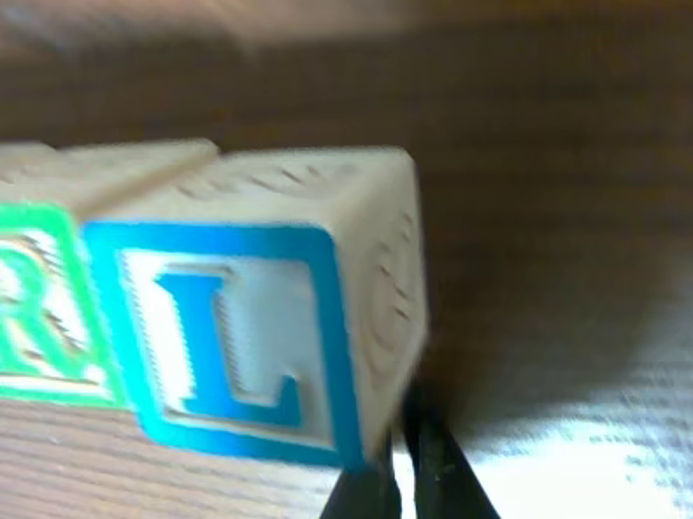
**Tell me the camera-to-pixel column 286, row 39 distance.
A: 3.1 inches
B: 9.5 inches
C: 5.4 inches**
A

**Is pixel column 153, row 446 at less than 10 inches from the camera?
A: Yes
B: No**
A

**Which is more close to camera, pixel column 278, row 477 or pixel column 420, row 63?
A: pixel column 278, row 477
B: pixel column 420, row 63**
B

